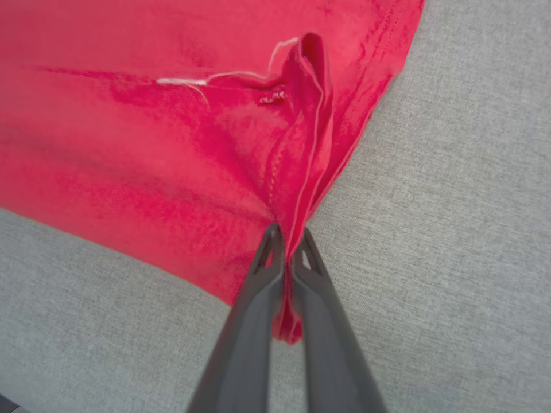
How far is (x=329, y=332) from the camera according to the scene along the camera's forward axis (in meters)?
0.06

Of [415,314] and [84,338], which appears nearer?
[415,314]

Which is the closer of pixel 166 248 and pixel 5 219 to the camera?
pixel 166 248

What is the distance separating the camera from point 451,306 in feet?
0.45

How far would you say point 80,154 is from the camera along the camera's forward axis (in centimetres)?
15.3

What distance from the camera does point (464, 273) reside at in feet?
0.46

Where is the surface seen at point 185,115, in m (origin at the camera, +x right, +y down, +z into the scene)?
(-0.049, -0.050, 0.154)

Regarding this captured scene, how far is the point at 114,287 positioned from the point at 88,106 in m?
0.10

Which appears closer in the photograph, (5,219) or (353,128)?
(353,128)

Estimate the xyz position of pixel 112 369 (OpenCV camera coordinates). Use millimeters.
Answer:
(-92, 92, 156)

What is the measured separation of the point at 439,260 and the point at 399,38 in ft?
0.41

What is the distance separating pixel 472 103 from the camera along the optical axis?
152mm

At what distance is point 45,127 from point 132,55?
6.4cm

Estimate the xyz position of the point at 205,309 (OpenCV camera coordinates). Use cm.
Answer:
(-3.8, 5.5, 15.1)

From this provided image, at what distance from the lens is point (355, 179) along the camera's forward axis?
0.15 metres

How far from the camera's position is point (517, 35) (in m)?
0.16

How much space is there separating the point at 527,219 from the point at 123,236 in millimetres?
212

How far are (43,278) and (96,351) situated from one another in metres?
0.05

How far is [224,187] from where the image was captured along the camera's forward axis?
0.464ft

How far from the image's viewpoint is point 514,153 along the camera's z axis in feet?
0.48

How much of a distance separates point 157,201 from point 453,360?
16.9cm
